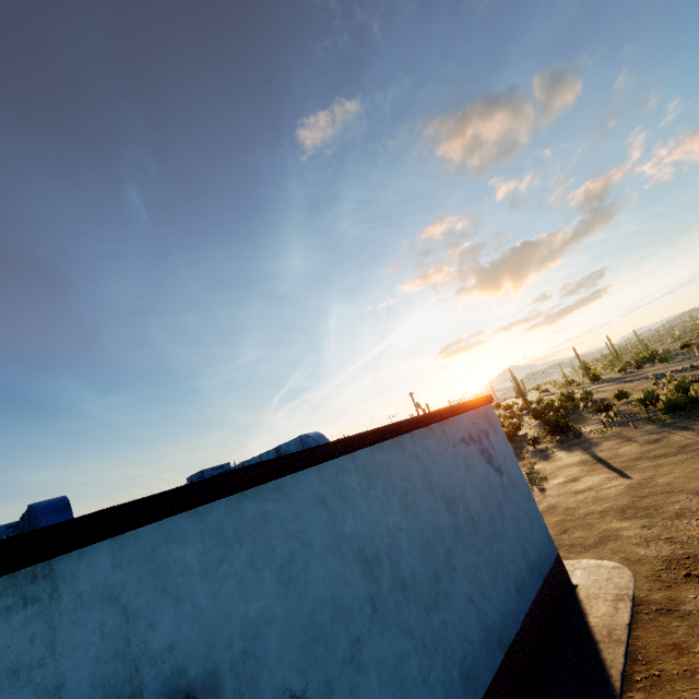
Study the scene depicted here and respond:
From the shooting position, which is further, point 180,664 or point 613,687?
point 613,687

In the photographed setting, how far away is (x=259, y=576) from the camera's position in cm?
392

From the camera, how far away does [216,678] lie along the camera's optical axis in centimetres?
329

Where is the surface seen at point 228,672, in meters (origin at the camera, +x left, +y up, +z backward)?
(1.16, -3.11, -3.37)

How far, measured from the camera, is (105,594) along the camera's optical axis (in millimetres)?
3021

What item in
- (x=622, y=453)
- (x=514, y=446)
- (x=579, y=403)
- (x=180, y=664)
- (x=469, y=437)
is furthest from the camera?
(x=579, y=403)

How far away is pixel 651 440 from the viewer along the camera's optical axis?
64.2 feet

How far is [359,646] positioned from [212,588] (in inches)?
84.0

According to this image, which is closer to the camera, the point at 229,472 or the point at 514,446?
the point at 229,472

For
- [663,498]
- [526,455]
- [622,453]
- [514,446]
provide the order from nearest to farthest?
[663,498] → [622,453] → [526,455] → [514,446]

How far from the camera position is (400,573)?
526 centimetres

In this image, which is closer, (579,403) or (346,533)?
(346,533)

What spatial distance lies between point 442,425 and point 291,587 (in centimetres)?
478

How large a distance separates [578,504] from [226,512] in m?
15.3

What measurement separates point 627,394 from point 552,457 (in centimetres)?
2059

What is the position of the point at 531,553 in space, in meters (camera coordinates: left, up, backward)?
(-4.19, -4.69, -8.05)

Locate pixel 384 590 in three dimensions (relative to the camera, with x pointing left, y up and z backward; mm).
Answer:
(-503, -3416, -4957)

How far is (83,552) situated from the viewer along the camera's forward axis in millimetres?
3043

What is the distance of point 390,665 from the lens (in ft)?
14.8

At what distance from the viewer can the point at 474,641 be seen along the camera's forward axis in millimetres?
5691

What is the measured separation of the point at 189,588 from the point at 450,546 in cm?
458

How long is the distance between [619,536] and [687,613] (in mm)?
3992

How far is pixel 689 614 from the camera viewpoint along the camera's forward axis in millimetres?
6621
